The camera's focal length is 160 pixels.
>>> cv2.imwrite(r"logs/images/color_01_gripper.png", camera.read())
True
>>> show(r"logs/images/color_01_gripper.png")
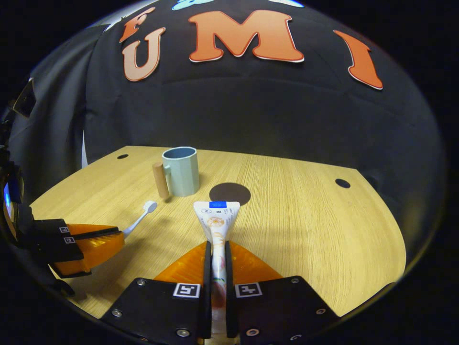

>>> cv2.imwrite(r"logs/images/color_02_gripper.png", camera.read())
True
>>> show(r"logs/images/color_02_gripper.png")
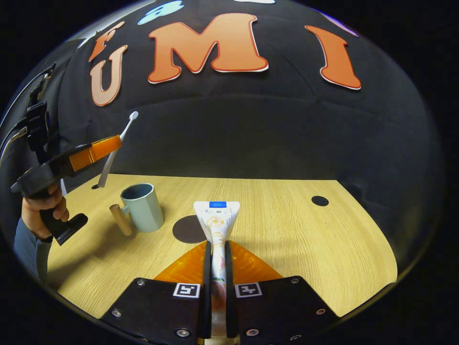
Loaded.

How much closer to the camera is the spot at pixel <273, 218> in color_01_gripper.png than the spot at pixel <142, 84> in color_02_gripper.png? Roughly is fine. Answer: 0.10 m
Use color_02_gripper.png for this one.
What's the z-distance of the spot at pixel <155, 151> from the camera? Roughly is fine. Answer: 0.49 m
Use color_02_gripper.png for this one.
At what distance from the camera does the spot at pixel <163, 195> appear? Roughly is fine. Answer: 0.43 m
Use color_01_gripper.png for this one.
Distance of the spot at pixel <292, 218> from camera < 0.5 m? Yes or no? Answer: Yes
